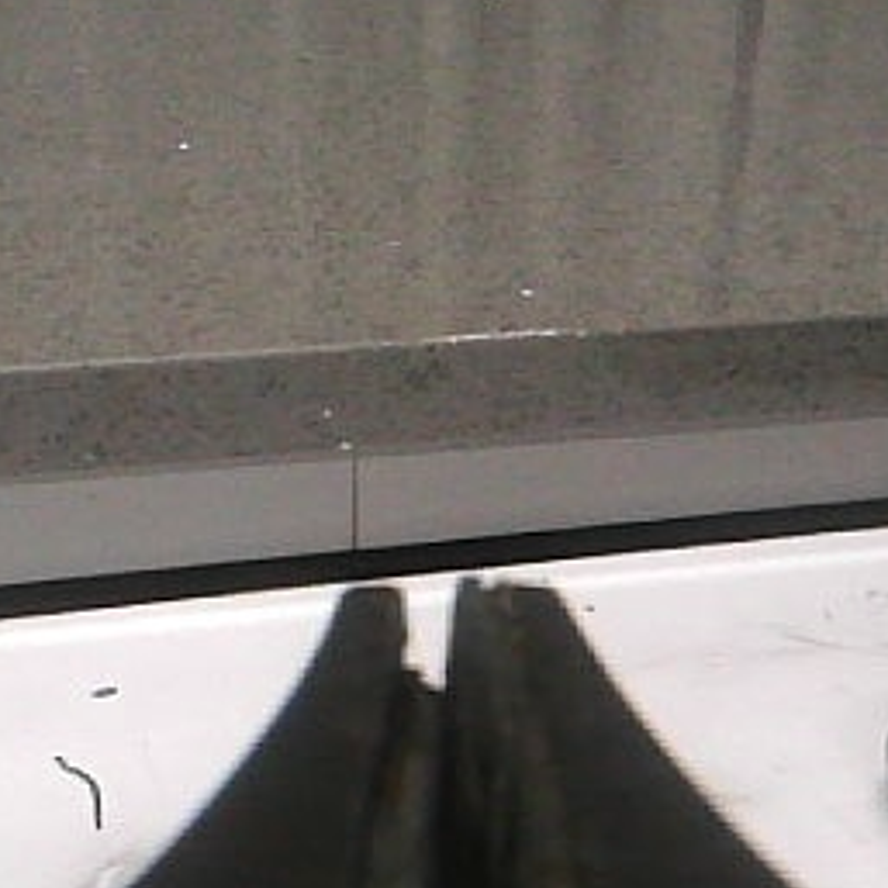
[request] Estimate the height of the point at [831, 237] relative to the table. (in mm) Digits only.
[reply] 94
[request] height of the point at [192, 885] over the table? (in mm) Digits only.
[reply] 290
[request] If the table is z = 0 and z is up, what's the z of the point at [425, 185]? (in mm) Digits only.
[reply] 94
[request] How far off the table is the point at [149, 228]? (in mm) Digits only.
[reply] 94
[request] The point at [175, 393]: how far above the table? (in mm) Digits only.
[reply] 81
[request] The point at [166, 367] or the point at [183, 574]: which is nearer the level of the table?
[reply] point at [183, 574]
